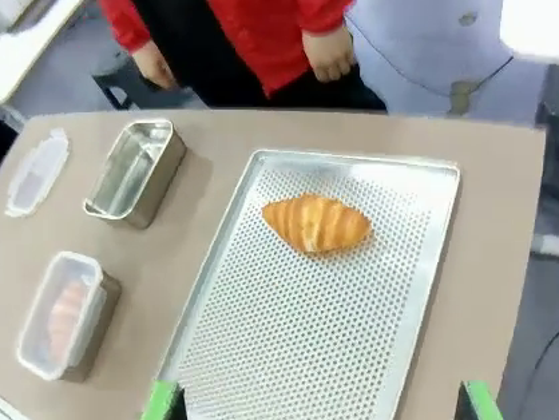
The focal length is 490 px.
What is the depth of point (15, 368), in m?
0.700
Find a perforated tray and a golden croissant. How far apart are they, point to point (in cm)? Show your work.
Perforated tray: pixel (289, 355), depth ≈ 55.7 cm
Golden croissant: pixel (316, 224), depth ≈ 57.1 cm
Gap in the image plane ≈ 15.6 cm
Depth gap = 57.1 - 55.7 = 1.4 cm
Total distance = sqrt(gap in the image plane^2 + depth gap^2) = sqrt(15.6^2 + 1.4^2) = 15.7 cm
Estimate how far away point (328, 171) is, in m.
0.654
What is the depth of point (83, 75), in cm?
269.0
